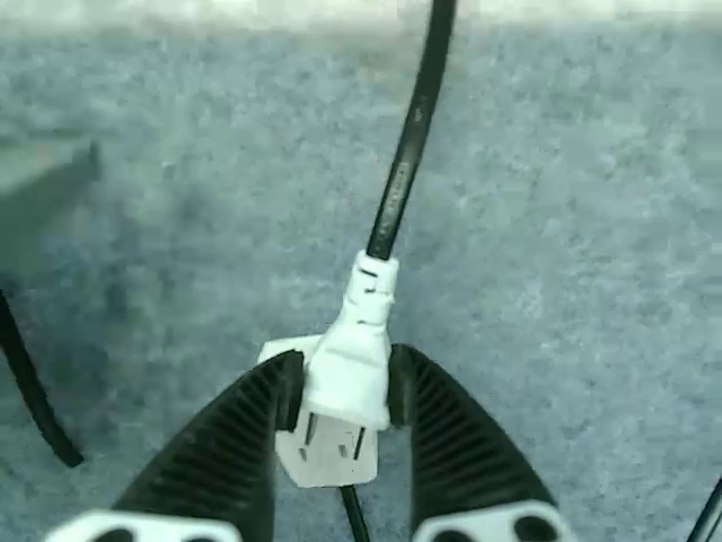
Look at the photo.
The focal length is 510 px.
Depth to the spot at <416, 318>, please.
156 mm.
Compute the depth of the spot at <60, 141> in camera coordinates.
137 mm.
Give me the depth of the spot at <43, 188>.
142 mm.
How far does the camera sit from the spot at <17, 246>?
149 mm.
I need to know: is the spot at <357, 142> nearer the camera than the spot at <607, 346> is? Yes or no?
Yes.
